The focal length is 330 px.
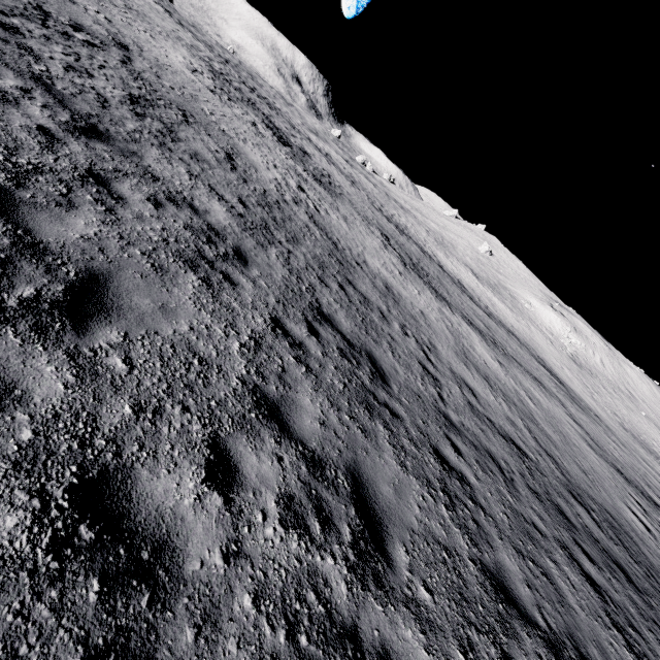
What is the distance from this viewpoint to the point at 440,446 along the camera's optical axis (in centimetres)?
694

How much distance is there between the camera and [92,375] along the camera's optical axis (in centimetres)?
306

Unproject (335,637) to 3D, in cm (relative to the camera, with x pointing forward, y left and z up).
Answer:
(271, -5, -253)

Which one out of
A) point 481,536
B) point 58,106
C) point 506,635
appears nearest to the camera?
point 506,635

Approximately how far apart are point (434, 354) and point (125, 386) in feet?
35.5

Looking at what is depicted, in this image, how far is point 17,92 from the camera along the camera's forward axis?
6340mm

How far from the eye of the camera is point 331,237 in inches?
586

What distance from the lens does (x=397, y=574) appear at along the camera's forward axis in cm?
361

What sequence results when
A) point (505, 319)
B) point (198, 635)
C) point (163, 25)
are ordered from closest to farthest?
point (198, 635)
point (163, 25)
point (505, 319)

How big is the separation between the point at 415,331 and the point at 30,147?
11404 millimetres

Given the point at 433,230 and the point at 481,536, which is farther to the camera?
the point at 433,230

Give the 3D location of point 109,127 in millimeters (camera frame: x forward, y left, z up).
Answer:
(8117, 5416, 4984)

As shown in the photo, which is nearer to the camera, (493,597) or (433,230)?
(493,597)

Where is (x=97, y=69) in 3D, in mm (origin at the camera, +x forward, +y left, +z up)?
(10703, 7542, 8445)

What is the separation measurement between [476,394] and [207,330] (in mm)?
10520

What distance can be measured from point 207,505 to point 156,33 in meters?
35.0

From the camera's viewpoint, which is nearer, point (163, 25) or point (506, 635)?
point (506, 635)

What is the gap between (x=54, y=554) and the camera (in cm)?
200

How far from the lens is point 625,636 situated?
19.4ft

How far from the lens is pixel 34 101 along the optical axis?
654 cm

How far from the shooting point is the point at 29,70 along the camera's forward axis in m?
7.50

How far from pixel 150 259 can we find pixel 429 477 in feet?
18.9

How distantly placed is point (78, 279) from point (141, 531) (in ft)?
9.64
